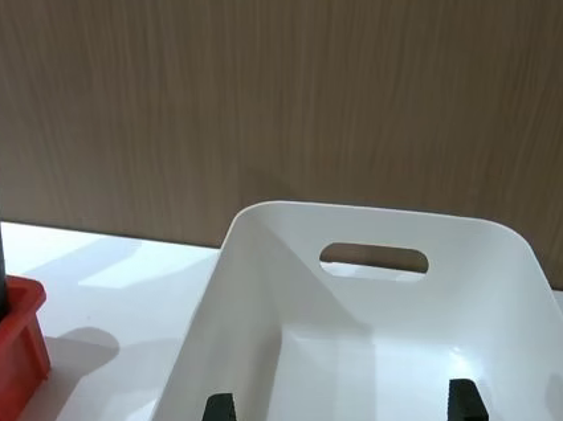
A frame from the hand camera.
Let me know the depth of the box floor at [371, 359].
Looks like 0.389m.

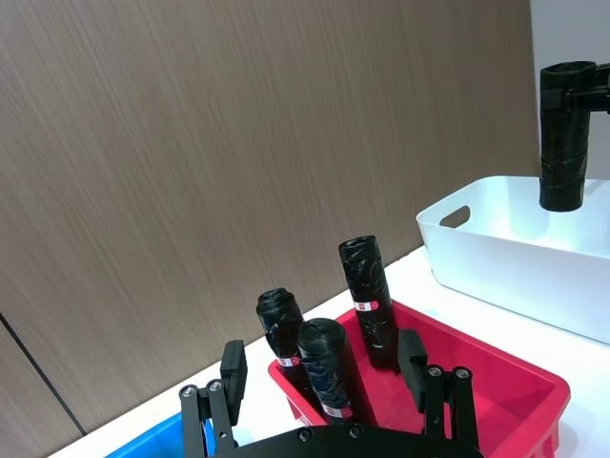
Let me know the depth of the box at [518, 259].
Looks like 0.439m.

